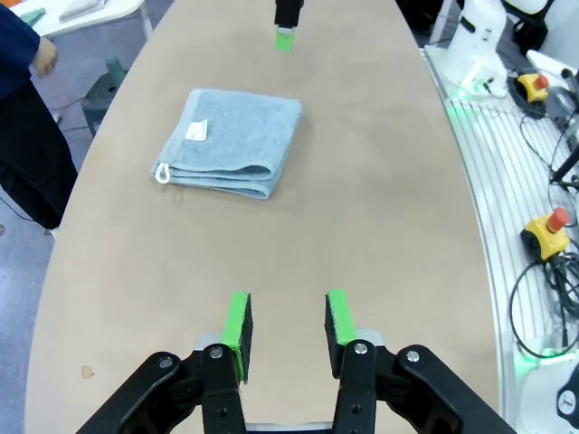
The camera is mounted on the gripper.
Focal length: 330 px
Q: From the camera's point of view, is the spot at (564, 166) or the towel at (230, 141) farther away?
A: the spot at (564, 166)
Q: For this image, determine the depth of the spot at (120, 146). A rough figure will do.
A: ~18 inches
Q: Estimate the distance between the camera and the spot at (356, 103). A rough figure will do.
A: ~20 inches
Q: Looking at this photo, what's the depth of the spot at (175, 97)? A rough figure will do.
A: ~20 inches
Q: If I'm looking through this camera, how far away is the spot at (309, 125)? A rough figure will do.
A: ~19 inches
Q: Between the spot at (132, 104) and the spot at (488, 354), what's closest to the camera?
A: the spot at (488, 354)
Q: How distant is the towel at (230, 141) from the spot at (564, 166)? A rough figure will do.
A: ~27 inches
